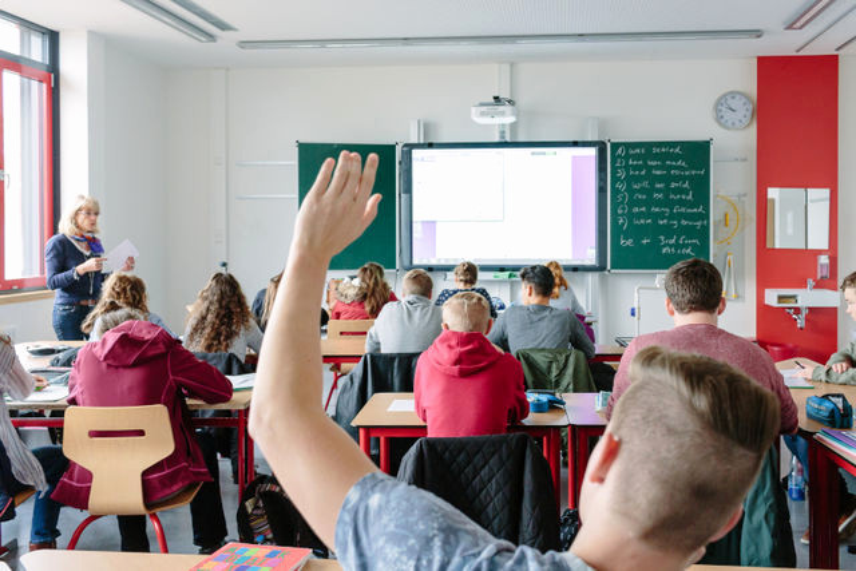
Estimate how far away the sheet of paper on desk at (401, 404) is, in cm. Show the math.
Edges: (387, 408), (415, 408)
Real span ≈ 11.5 cm
Span in pixels = 415 - 387 = 28 px
Focal length ≈ 740 px
Depth = focal length × real span / span in pixels = 740 × 11.5 / 28 = 303.9 cm
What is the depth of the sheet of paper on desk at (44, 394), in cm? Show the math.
Edges: (26, 398), (68, 395)
Real span ≈ 17.7 cm
Span in pixels = √((68 - 26)² + (398 - 395)²) = 42 px
Depth = focal length × real span / span in pixels = 740 × 17.7 / 42 = 311.9 cm
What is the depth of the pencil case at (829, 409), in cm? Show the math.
Edges: (805, 411), (853, 411)
Real span ≈ 16.5 cm
Span in pixels = 853 - 805 = 48 px
Depth = focal length × real span / span in pixels = 740 × 16.5 / 48 = 254.4 cm
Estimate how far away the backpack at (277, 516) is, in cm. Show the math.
Edges: (239, 540), (320, 540)
Real span ≈ 26.4 cm
Span in pixels = 320 - 239 = 81 px
Depth = focal length × real span / span in pixels = 740 × 26.4 / 81 = 241.2 cm
